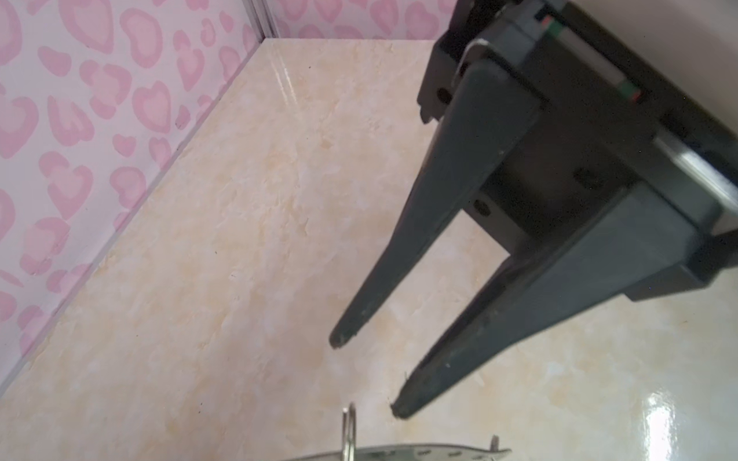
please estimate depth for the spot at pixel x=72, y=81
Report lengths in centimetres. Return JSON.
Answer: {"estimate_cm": 50.0}
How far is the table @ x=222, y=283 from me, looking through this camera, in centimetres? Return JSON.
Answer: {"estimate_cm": 46.4}
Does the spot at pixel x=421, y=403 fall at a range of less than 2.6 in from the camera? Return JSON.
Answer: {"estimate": false}
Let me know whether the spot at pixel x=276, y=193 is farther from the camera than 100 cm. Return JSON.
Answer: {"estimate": false}
